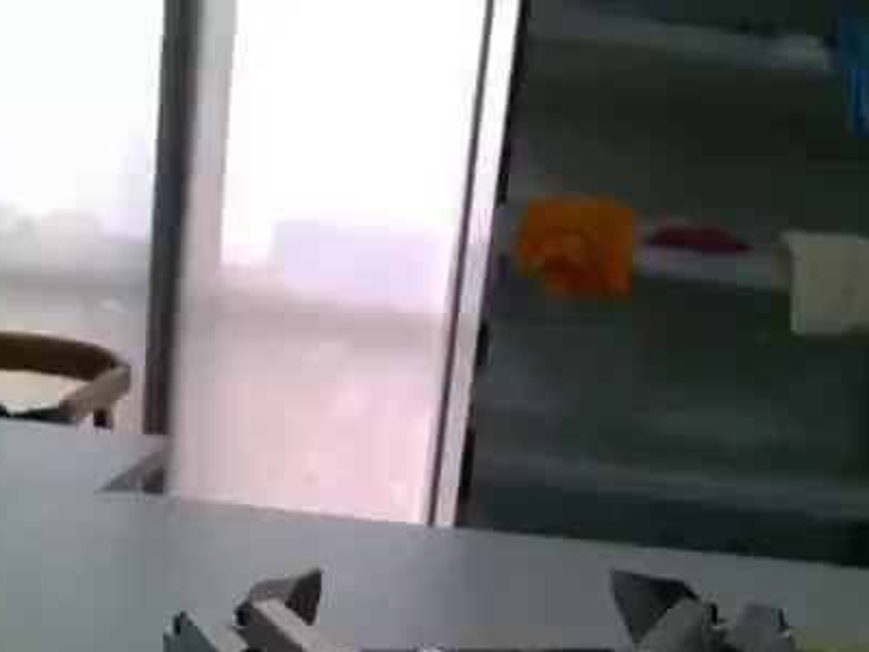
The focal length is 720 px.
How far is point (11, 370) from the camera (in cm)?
166.9
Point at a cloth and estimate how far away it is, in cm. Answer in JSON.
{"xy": [850, 272], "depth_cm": 113.9}
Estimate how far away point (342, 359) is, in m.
1.746
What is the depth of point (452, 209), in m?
1.682
